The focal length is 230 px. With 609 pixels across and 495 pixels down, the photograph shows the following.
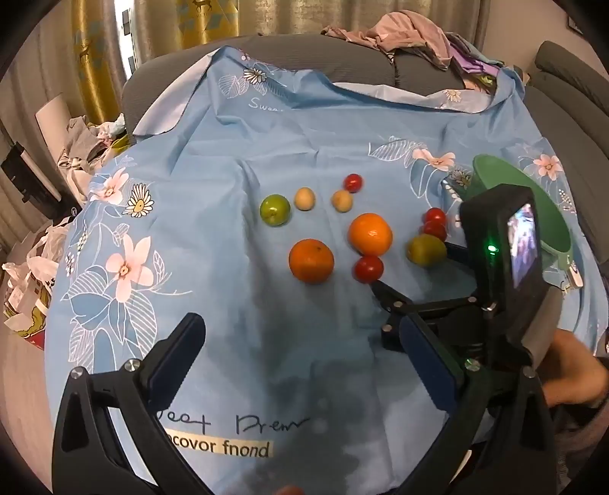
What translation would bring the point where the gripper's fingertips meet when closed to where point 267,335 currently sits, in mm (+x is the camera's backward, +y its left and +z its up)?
(-35, 28, -30)

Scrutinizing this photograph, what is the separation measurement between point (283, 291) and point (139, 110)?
598mm

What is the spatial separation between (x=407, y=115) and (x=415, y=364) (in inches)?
24.41

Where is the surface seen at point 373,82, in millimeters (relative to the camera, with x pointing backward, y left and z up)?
(-500, -188, 455)

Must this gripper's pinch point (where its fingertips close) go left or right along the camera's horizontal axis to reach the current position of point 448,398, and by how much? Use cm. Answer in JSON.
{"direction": "right", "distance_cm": 5.0}

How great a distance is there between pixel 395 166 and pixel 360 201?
0.108 meters

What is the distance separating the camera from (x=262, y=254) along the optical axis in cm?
23.2

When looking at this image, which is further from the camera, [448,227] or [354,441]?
[448,227]

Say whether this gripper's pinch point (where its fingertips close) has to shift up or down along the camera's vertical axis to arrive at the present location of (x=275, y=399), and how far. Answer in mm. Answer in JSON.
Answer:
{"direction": "down", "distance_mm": 73}

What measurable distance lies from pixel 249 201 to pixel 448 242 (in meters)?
0.234

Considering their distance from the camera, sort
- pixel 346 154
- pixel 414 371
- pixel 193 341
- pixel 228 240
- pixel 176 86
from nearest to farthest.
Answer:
pixel 193 341 < pixel 414 371 < pixel 228 240 < pixel 346 154 < pixel 176 86

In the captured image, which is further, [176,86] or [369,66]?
[369,66]

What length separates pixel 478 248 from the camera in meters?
0.104

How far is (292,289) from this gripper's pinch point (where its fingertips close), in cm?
8.7

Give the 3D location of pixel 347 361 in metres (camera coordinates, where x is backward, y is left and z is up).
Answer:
(-0.147, -0.029, -0.078)

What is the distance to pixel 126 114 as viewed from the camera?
0.406m

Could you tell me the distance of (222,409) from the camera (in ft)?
0.471

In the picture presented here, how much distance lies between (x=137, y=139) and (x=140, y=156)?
17.2cm

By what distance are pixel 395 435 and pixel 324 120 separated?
52.8 cm

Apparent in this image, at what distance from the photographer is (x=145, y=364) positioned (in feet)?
0.207

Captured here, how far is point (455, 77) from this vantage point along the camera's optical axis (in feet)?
1.604

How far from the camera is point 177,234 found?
24.8 cm

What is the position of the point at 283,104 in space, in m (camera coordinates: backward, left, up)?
(-0.493, 0.053, 0.356)

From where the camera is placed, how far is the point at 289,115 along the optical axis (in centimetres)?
45.3

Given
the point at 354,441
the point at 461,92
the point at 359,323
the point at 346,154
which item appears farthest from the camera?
the point at 461,92

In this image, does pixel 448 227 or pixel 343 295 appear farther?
pixel 448 227

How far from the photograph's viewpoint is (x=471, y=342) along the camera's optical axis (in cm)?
10.8
